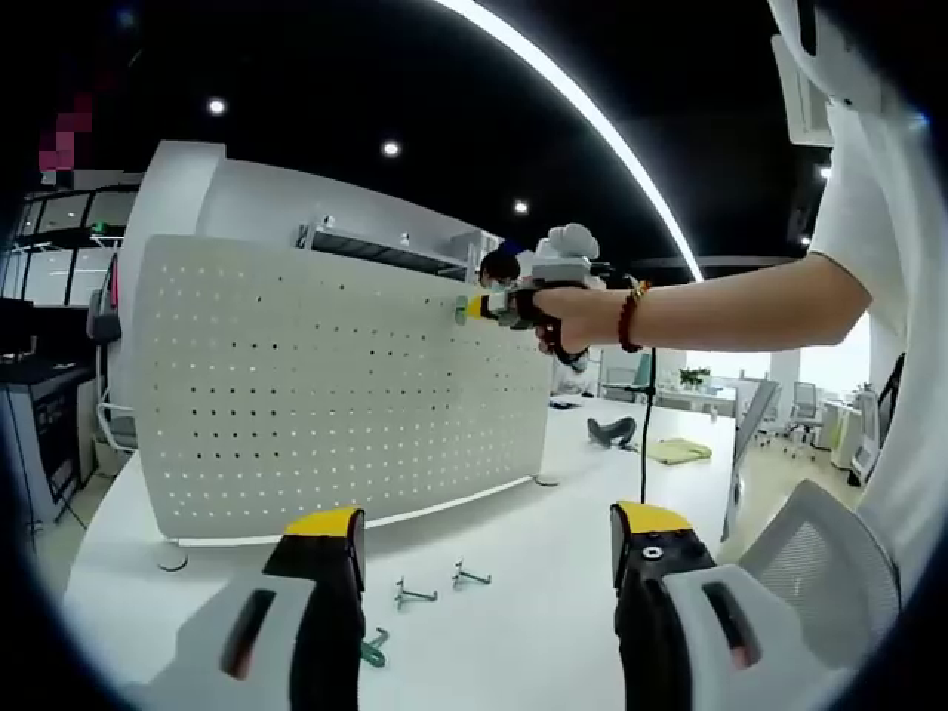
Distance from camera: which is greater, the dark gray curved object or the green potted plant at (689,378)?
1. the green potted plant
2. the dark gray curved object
1
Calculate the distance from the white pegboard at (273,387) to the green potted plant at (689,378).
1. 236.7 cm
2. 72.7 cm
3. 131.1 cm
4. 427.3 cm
4
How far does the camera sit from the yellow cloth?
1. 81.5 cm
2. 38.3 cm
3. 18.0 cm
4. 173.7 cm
1
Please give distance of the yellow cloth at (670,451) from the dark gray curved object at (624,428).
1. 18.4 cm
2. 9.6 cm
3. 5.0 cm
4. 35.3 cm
1
